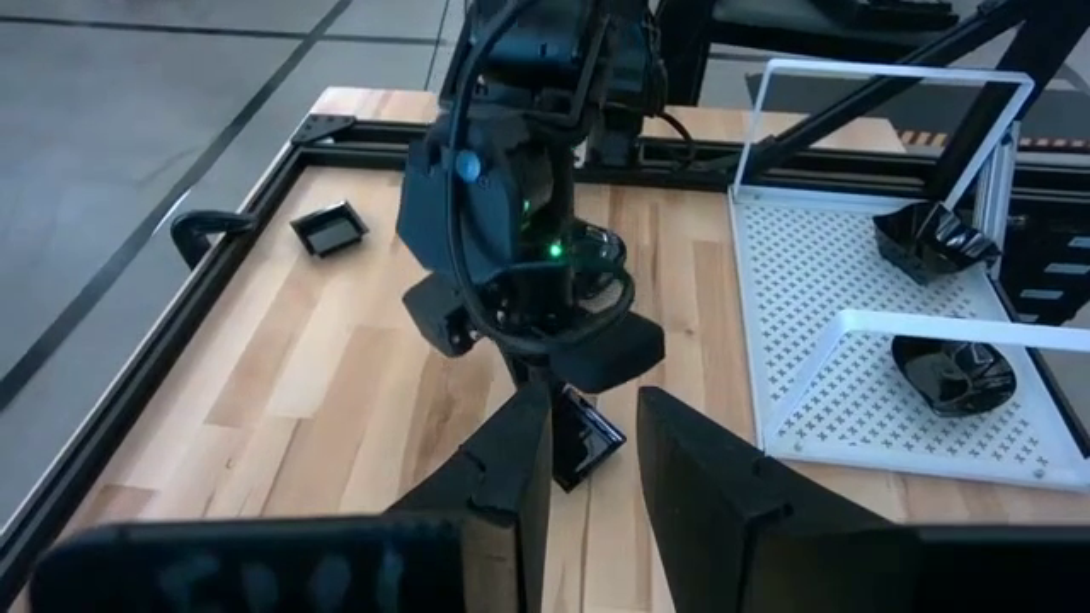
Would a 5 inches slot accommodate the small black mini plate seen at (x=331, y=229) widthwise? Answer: yes
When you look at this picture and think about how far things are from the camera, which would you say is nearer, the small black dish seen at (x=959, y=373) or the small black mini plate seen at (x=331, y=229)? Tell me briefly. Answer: The small black dish is closest.
